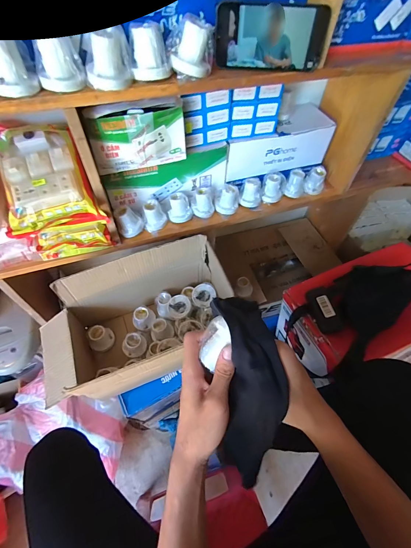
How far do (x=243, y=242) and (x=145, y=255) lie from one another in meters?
0.528

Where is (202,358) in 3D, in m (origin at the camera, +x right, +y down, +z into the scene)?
(-0.003, 0.100, 0.315)

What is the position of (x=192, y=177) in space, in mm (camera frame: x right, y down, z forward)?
(-30, -225, 622)

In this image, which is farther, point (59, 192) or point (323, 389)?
point (323, 389)

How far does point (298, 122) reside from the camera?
75.7 centimetres

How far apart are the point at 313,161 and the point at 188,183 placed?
0.355 m

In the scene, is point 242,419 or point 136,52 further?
point 136,52

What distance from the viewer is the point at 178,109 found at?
1.519ft

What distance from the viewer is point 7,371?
729 mm

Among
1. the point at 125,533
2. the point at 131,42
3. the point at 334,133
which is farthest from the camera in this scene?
the point at 334,133

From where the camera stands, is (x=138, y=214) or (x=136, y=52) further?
(x=138, y=214)

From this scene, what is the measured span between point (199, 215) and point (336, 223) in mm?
545

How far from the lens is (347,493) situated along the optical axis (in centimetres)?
30.2

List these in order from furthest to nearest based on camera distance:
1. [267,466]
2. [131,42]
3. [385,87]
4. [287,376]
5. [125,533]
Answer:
[267,466], [385,87], [125,533], [131,42], [287,376]

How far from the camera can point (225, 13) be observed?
384 mm

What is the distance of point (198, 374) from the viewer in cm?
30.7

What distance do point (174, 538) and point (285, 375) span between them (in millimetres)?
195

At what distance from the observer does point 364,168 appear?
2.827ft

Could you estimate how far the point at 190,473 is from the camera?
0.920ft

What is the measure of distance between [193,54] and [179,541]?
59.5 centimetres

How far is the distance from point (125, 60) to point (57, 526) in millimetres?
724

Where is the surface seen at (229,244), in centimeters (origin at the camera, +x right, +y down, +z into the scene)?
(7.8, -9.8, 87.9)

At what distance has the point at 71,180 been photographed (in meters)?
0.468
